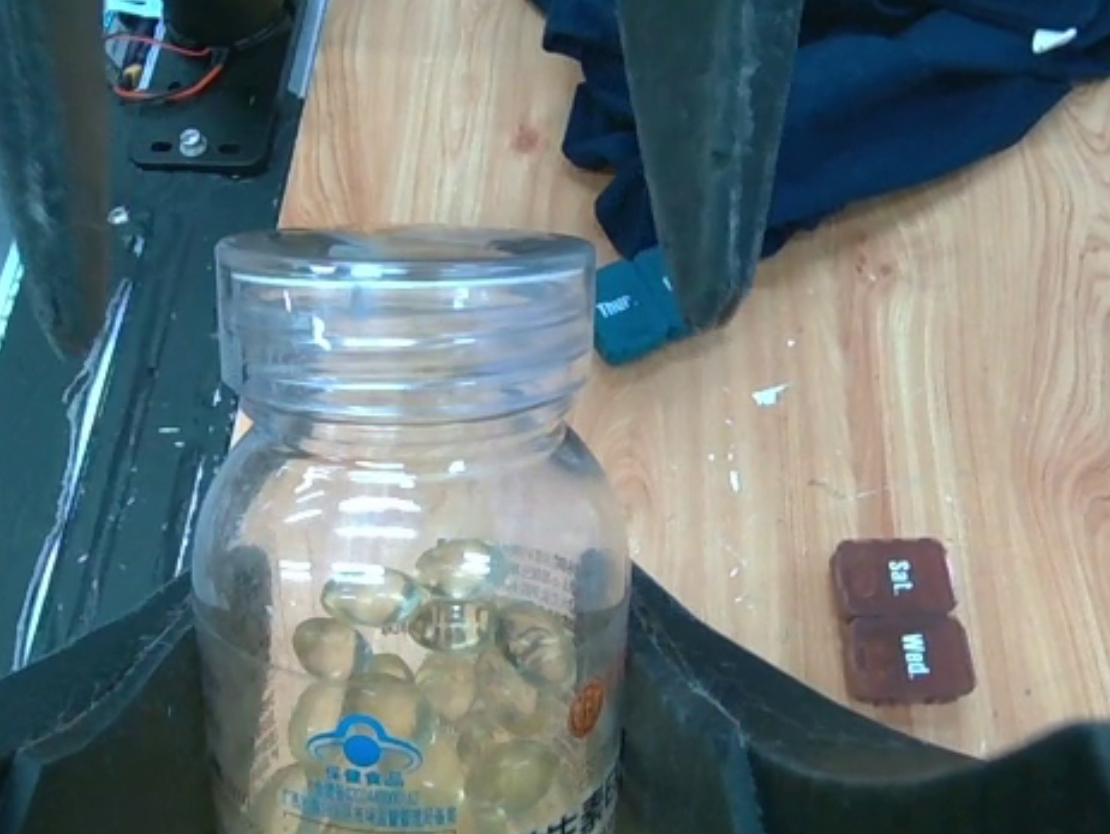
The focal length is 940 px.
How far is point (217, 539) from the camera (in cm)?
9.5
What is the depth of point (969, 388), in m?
0.39
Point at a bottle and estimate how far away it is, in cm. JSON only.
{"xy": [414, 573], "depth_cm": 8.5}
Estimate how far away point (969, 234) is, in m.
0.42
